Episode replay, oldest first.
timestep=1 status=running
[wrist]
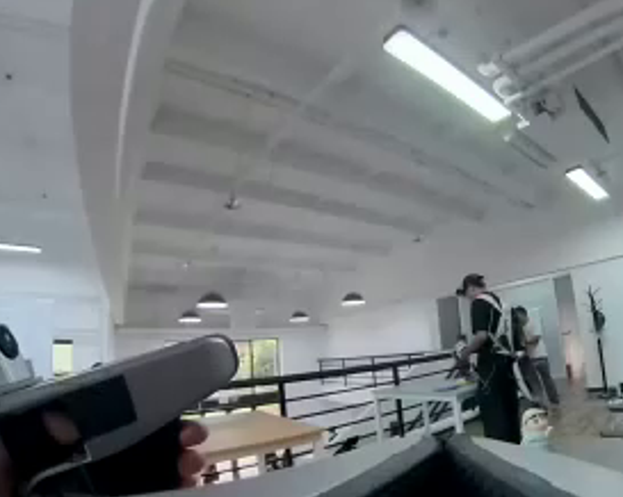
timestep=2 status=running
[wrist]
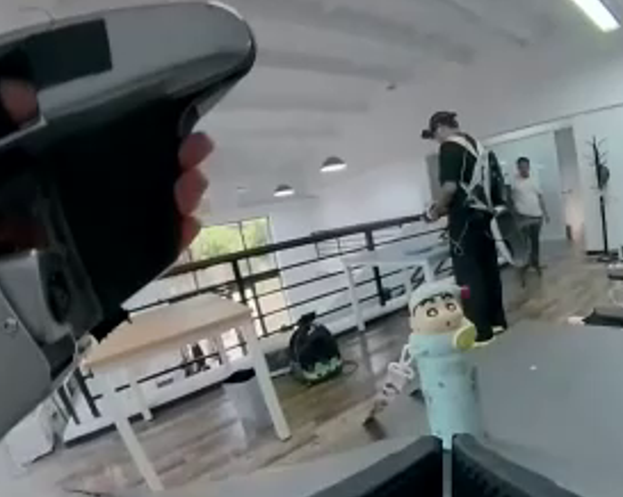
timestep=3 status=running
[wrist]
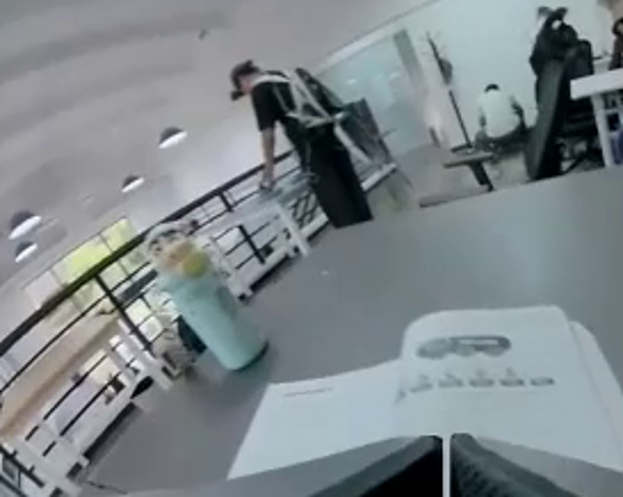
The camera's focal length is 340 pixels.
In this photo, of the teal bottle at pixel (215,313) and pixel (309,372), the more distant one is the teal bottle at pixel (215,313).
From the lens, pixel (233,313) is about 0.51 meters away.
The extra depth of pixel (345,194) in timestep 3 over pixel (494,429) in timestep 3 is 2.37 meters.
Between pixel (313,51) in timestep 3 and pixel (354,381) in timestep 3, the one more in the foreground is pixel (354,381) in timestep 3.
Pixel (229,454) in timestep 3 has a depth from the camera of 0.36 meters.
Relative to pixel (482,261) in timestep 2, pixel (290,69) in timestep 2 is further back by 3.34 meters.
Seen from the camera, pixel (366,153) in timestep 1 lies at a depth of 4.66 meters.
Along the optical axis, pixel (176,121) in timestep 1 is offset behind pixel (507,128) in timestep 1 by 1.44 meters.
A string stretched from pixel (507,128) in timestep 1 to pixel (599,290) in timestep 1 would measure 3.89 meters.
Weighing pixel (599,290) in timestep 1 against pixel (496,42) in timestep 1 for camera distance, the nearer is pixel (496,42) in timestep 1.
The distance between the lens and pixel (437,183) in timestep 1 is 5.43 meters.
